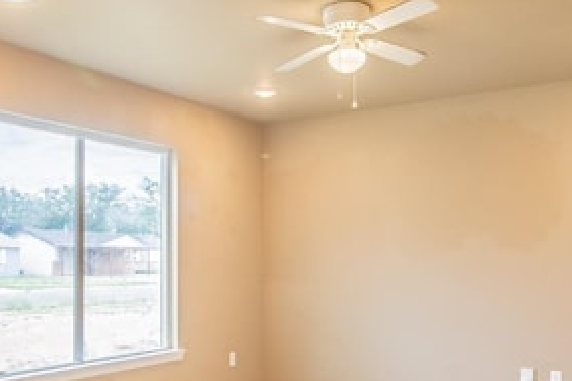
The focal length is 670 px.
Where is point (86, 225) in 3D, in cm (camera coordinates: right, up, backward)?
(-132, -24, -442)

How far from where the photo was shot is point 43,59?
4.16 meters

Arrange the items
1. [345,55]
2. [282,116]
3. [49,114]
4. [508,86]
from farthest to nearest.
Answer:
[282,116], [508,86], [49,114], [345,55]

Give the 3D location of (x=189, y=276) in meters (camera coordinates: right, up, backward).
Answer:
(-0.75, -0.68, -5.17)

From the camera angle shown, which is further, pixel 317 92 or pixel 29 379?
pixel 317 92

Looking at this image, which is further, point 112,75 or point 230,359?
point 230,359

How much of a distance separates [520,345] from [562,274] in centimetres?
58

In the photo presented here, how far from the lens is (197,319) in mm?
5214

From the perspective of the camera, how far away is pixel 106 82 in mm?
4588

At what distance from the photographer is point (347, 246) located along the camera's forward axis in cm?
556

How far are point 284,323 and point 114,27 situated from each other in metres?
3.06

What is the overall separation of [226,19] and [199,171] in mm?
1953

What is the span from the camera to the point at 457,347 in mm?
4958

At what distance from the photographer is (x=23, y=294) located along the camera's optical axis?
13.0ft

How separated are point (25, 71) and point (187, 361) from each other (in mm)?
2378

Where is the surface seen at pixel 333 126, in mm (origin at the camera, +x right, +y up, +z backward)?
(393, 508, -5744)

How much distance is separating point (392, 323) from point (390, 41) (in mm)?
2301

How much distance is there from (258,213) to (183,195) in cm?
99

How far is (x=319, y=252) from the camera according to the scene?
5691 millimetres

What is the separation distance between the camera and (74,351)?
425 cm

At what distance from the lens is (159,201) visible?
202 inches

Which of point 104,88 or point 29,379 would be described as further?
point 104,88

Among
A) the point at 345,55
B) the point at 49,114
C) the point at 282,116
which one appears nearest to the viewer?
the point at 345,55
